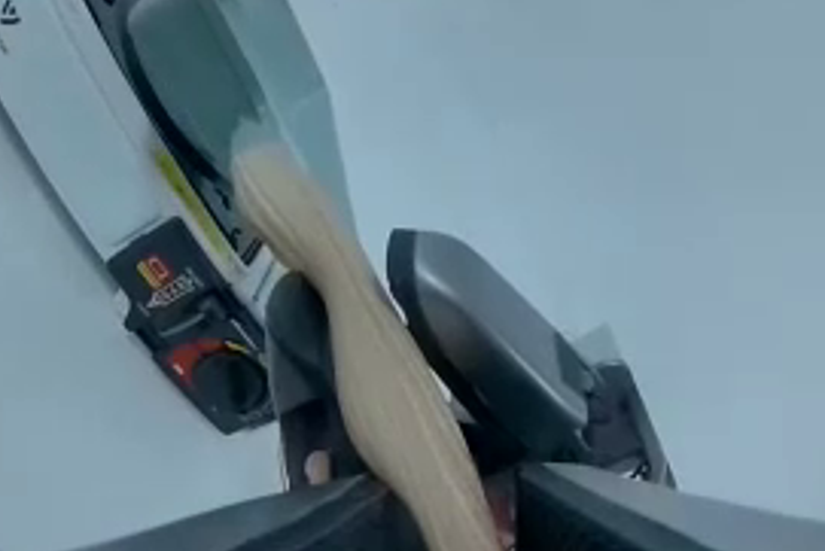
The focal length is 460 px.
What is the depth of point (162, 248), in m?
0.23
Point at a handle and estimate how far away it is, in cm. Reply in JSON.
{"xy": [403, 427], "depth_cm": 10.2}
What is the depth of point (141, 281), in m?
0.23
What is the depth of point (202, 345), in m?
0.25
